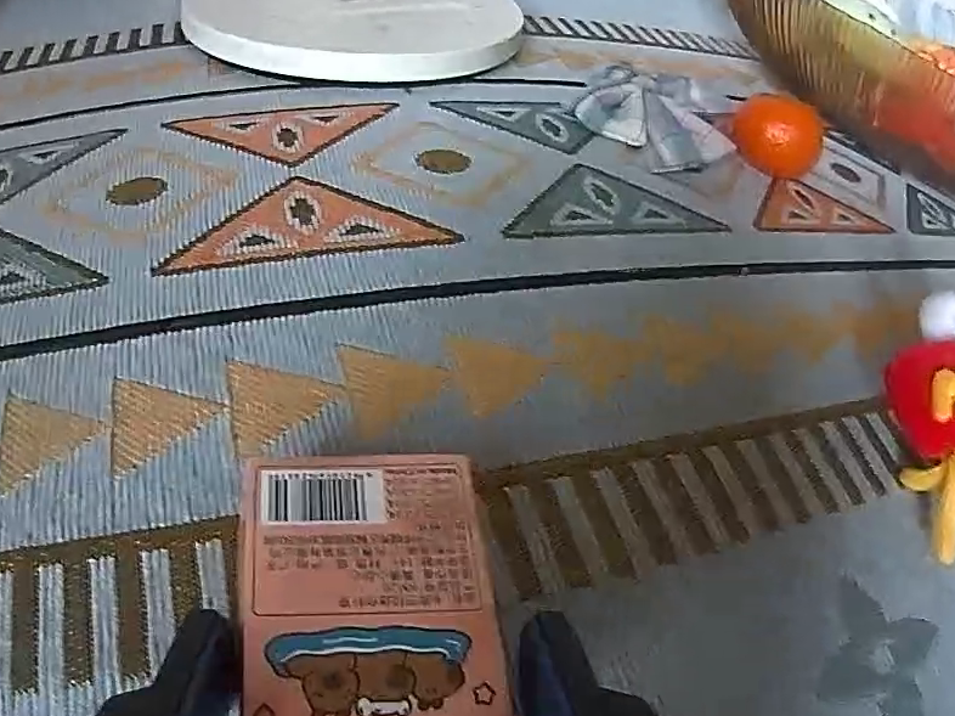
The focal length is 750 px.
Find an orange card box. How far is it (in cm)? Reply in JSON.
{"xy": [374, 659], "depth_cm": 10.8}
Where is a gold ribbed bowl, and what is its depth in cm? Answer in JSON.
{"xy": [894, 100], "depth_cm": 22.9}
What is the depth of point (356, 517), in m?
0.121
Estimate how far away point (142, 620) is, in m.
0.126
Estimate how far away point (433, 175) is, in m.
0.224
